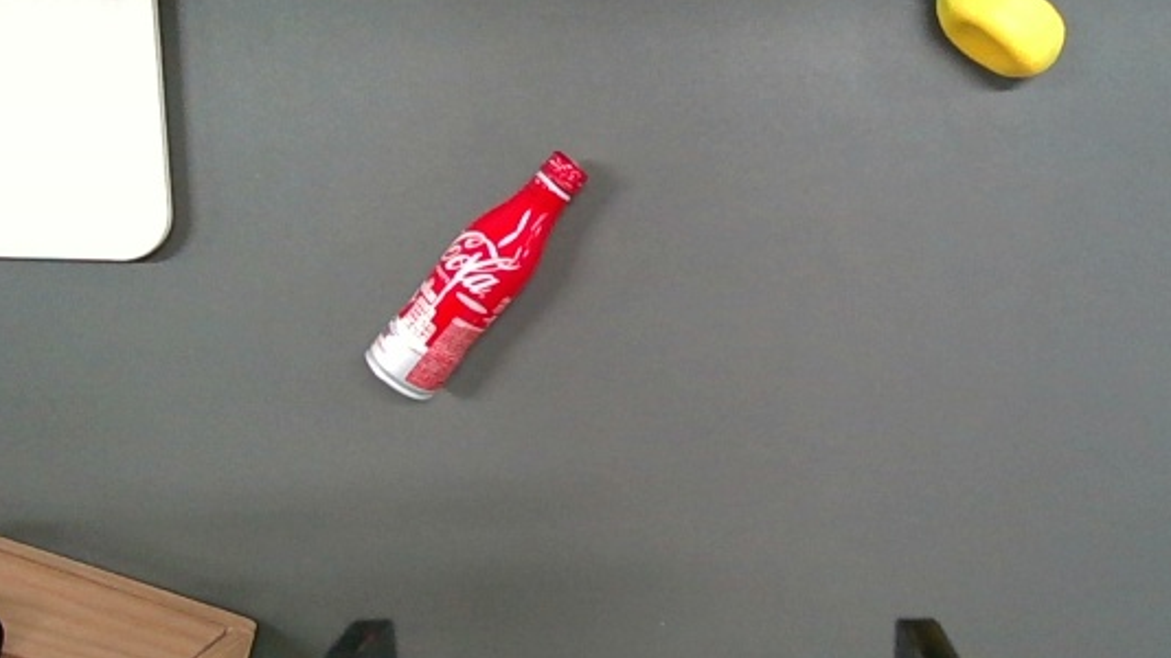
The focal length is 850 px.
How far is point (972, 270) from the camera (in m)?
0.586
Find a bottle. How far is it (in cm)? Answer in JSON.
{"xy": [487, 266], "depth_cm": 53.7}
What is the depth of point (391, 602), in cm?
62.0
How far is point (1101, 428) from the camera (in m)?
0.600
